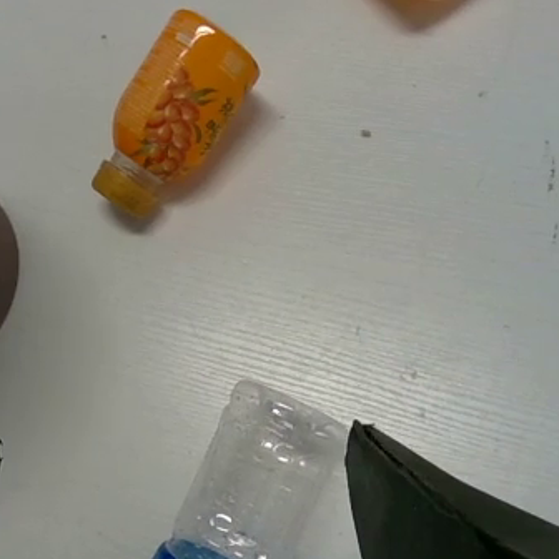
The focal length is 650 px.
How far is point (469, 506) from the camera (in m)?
0.10
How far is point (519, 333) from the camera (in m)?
0.36
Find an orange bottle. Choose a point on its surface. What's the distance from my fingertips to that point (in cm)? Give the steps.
Where the fingertips would meet: pixel (170, 438), depth ≈ 14.9 cm
Orange bottle: pixel (195, 77), depth ≈ 37.2 cm
Forward = object depth − fingertip depth = 37.2 − 14.9 = 22.3 cm
Right of the fingertips ≈ 0.5 cm
Down from the fingertips ≈ -18.2 cm
Straight-line distance = √(forward² + right² + down²) = √(22.3² + 0.5² + (-18.2)²) = 28.8 cm
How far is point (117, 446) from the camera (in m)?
0.40
